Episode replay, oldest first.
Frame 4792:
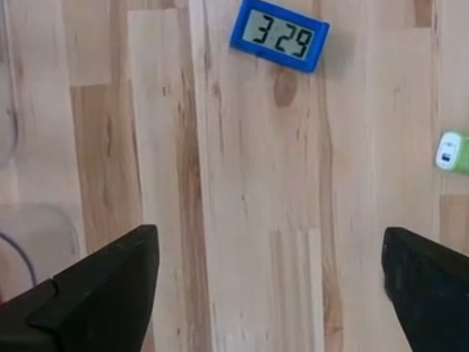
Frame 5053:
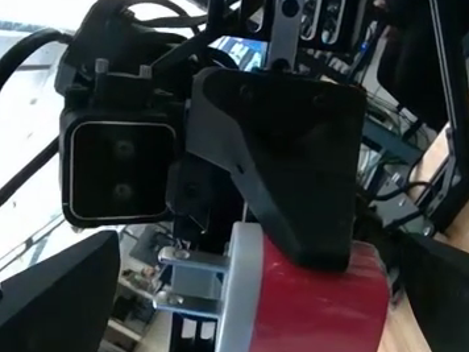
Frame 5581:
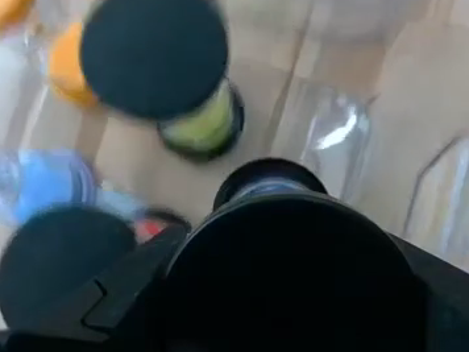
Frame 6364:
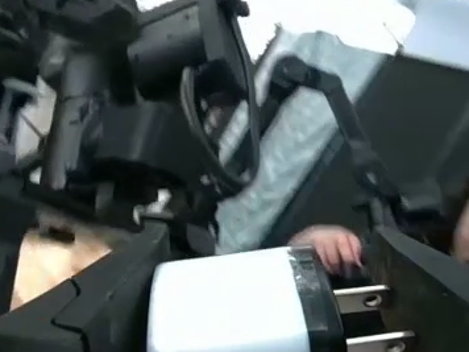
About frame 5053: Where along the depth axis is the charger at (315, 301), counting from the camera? Approx. 3.4 inches.
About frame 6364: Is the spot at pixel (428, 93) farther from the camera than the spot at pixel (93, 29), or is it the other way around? The spot at pixel (428, 93).
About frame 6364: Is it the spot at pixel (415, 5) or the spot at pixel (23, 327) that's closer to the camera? The spot at pixel (23, 327).
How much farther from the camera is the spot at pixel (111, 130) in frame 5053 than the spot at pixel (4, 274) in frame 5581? 1.9 inches.
